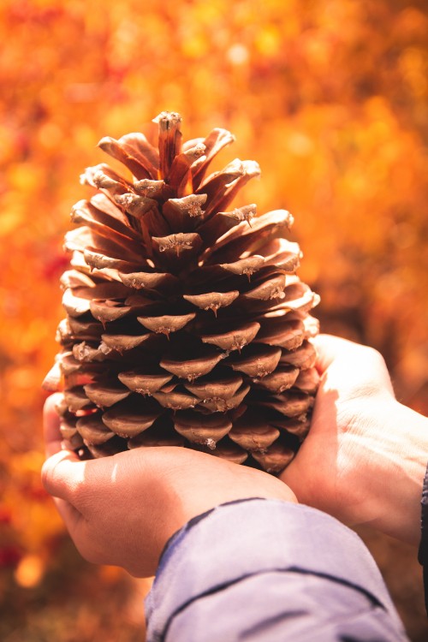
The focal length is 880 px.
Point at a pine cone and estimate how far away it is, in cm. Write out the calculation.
Location: (183, 310)
Endpoints: (155, 120), (214, 454)
Span in pixels = √((214 − 155)² + (454 − 120)²) = 339 px
Real span ≈ 19.0 cm
Distance from the camera = focal length × real span / span in pixels = 880 × 19.0 / 339 = 49.3 cm
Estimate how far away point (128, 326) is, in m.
0.491
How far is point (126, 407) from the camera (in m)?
0.493
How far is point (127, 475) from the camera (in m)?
0.463
